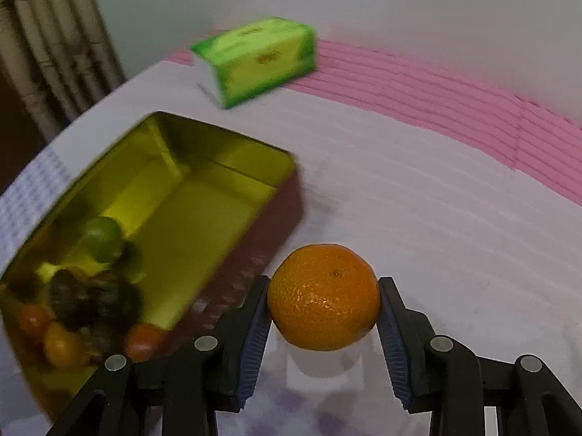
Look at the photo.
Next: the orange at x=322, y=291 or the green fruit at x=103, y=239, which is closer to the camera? the orange
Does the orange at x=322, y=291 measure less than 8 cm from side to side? yep
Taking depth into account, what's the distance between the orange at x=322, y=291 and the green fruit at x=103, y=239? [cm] 18.9 cm
